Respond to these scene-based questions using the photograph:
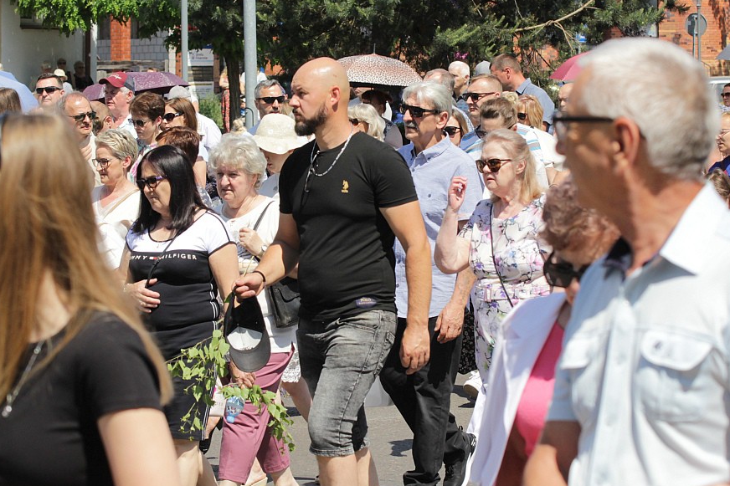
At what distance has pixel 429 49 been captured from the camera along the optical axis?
4356 cm

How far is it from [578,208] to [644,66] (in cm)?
192

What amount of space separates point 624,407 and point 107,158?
1059 centimetres

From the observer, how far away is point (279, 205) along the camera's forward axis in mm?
12225

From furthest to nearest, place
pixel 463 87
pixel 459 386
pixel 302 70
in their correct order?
pixel 463 87 → pixel 459 386 → pixel 302 70

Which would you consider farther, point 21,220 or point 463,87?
point 463,87

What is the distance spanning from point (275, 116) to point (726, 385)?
12.2 meters

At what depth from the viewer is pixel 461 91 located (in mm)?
25029

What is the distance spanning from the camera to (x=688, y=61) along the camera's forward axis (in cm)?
438

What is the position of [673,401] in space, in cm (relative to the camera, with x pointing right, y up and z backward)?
(49, -26, -416)

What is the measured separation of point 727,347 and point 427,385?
8635mm

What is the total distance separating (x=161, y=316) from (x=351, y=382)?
1298 millimetres

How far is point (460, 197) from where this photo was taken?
37.6ft

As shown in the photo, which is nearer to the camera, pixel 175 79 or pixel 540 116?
pixel 540 116

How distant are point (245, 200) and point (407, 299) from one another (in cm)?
213

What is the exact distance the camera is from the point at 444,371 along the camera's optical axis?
42.0 ft

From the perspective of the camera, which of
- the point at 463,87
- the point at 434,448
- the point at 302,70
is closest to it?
the point at 302,70

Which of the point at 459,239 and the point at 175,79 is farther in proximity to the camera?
the point at 175,79

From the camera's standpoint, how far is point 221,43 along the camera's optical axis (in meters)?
47.8

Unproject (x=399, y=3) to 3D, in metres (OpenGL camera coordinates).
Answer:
(0.57, 3.93, -42.52)

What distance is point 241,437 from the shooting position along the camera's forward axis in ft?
41.5

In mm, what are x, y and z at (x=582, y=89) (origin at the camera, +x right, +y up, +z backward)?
(367, 259, -4379)

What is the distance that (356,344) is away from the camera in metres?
10.4
